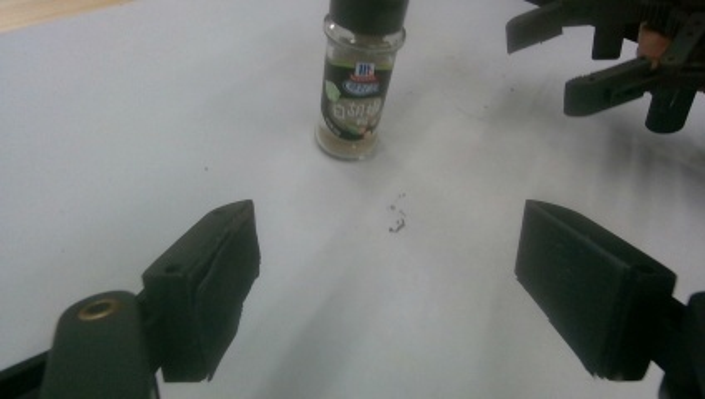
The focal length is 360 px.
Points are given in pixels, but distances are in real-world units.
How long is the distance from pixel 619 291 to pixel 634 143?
308 millimetres

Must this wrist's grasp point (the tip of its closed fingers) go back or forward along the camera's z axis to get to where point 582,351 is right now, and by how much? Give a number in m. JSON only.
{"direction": "back", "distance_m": 0.040}

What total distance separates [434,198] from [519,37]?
14.1cm

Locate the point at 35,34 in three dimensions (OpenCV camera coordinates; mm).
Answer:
(-233, -122, 264)

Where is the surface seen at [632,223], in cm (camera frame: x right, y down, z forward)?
(18.7, 1.6, 23.9)

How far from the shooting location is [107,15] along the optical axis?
295 millimetres

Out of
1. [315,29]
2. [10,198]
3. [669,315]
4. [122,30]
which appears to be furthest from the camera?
[315,29]

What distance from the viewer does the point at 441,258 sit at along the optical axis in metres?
0.195

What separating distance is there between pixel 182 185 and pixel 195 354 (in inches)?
6.00

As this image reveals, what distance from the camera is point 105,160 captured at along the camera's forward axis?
0.663 feet

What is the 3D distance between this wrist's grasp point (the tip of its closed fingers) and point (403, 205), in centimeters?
10.4

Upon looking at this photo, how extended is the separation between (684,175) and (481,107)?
0.167 metres

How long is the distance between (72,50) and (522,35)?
326 millimetres

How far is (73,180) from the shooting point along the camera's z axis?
0.624ft

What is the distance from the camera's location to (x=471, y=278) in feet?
0.624

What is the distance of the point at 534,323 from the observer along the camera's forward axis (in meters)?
0.179

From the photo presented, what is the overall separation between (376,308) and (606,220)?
0.172 metres

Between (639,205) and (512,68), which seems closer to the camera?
(639,205)

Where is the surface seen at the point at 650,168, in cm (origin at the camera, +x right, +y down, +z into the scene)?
(23.5, -2.5, 28.2)

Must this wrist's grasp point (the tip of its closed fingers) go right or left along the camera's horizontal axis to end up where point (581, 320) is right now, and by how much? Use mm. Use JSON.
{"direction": "right", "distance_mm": 38}

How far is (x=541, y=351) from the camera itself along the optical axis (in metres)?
0.171

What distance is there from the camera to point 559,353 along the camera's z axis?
171 millimetres

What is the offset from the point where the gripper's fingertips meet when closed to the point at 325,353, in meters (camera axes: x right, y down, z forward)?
(-0.021, 0.058, 0.041)

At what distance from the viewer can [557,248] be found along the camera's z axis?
82 mm

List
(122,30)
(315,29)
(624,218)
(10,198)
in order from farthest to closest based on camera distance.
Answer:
1. (315,29)
2. (122,30)
3. (624,218)
4. (10,198)

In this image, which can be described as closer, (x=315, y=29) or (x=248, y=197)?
(x=248, y=197)

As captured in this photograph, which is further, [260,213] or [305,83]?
[305,83]
